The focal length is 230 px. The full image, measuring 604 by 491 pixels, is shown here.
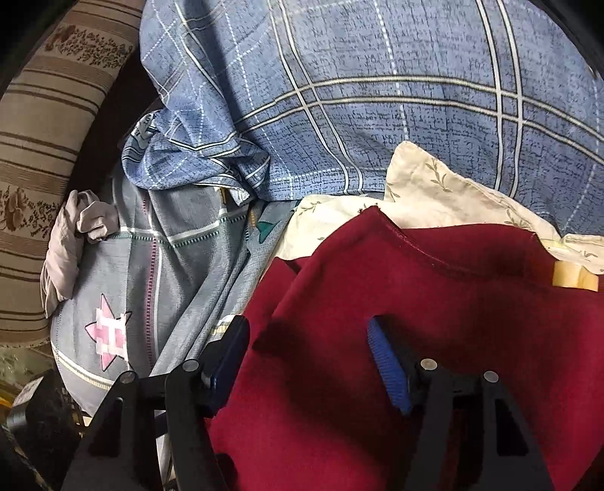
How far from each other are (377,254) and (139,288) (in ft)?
0.845

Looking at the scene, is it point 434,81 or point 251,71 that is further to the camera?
point 251,71

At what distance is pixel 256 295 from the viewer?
6.34 inches

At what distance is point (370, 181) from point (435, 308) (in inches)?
5.20

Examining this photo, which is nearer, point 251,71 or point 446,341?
point 446,341

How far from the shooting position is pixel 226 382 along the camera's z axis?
0.255 ft

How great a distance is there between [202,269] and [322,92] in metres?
0.223

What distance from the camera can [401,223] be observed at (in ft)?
0.521

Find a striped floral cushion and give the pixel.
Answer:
(41, 132)

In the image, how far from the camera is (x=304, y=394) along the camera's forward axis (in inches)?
3.86

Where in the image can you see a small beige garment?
(71,234)

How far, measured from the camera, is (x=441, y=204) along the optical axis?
13.7cm

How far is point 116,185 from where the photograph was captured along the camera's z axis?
247mm

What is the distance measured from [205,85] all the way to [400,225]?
236 millimetres

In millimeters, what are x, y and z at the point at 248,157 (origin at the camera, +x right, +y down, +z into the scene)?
(-68, -119, 250)

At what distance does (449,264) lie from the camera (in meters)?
0.109

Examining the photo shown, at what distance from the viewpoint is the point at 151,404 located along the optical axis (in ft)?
0.188

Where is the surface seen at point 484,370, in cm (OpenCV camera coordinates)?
(8.6, 5.4, 7.7)
